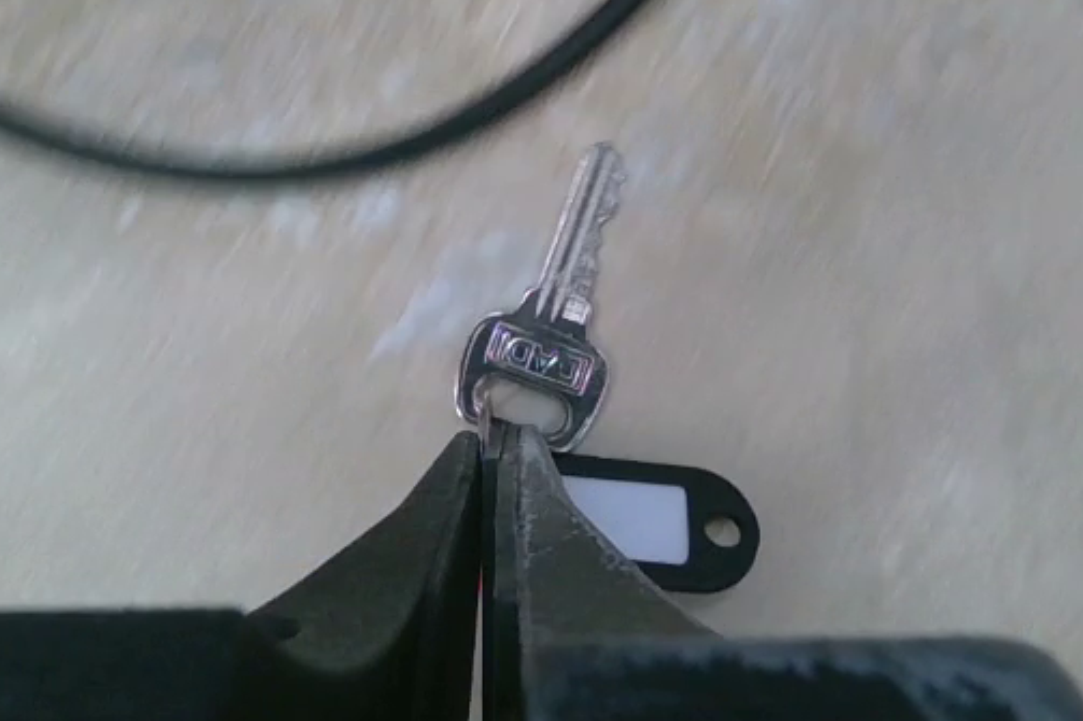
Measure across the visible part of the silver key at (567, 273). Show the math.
Actual size ≈ 4.4 cm
Endpoints: (530, 386), (610, 145)
Size in the image = √((610 - 530)² + (386 - 145)²) = 254 px
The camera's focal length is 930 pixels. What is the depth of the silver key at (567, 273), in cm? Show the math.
Depth = focal length × actual size / size in the image = 930 × 4.4 / 254 = 16.1 cm
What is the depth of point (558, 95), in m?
0.162
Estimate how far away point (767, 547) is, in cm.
15.8
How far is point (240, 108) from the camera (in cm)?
16.0
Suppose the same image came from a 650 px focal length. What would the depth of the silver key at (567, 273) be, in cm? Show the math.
Depth = focal length × actual size / size in the image = 650 × 4.4 / 254 = 11.3 cm
